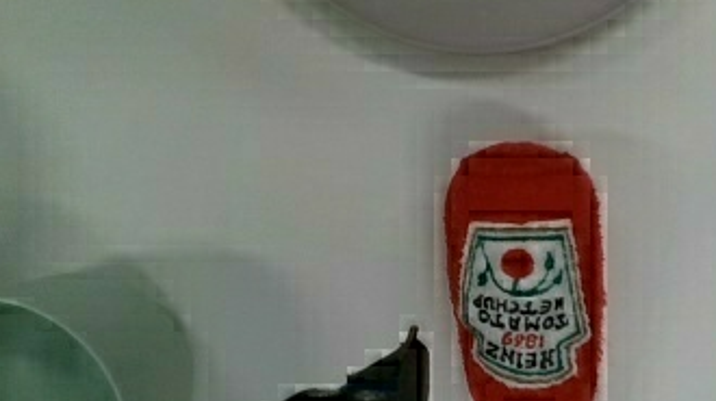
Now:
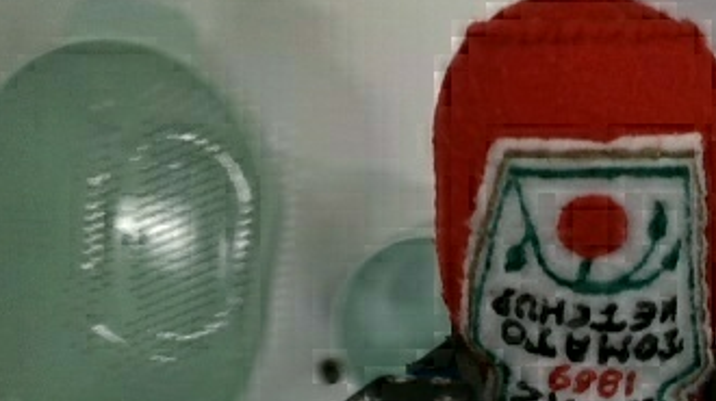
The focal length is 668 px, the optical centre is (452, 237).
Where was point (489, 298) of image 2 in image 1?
moved
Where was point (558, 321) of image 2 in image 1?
moved
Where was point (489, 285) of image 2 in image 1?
moved
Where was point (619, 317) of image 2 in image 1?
moved
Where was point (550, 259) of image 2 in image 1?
moved
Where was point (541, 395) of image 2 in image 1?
moved
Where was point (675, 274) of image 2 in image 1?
moved
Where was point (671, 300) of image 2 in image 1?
moved
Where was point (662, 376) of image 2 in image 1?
moved
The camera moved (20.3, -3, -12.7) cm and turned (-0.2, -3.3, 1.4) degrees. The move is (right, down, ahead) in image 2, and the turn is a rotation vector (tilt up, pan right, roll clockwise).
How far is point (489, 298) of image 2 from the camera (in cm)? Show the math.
Same point in image 1: it moved, so can't triangulate
Estimated depth ≈ 14.1 cm
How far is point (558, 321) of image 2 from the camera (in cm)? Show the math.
Same point in image 1: it moved, so can't triangulate
Estimated depth ≈ 13.8 cm
